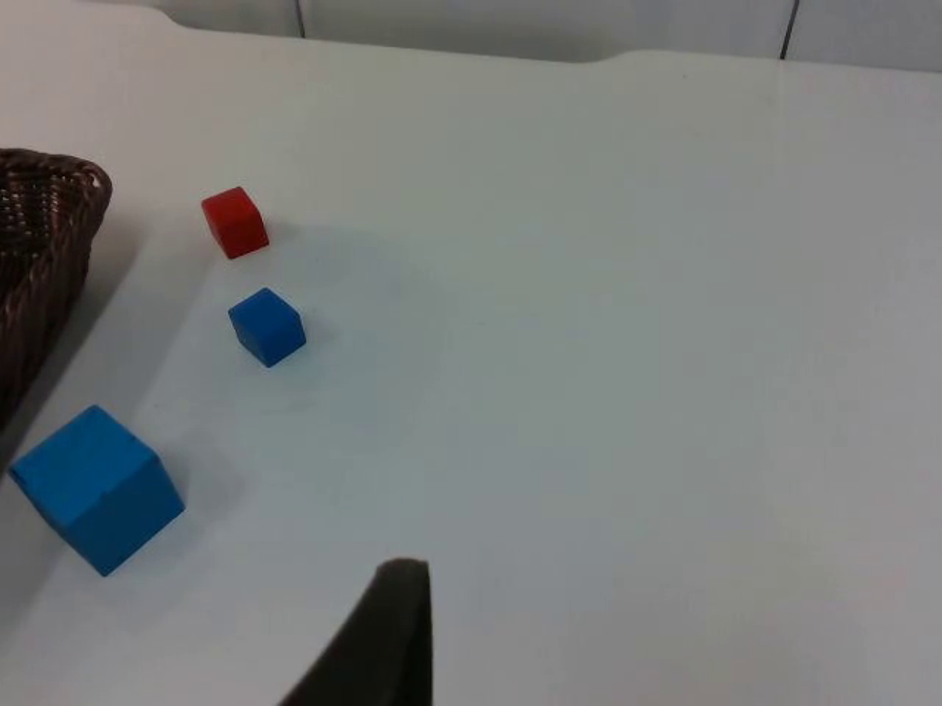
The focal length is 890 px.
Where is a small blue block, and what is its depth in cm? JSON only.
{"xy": [267, 324], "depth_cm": 50.3}
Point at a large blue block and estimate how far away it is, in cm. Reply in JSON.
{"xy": [97, 487], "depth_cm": 40.7}
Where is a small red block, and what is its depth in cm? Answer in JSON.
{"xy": [233, 221], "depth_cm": 56.0}
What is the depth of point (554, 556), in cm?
43.4
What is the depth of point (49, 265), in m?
0.493
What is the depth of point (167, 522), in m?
0.450
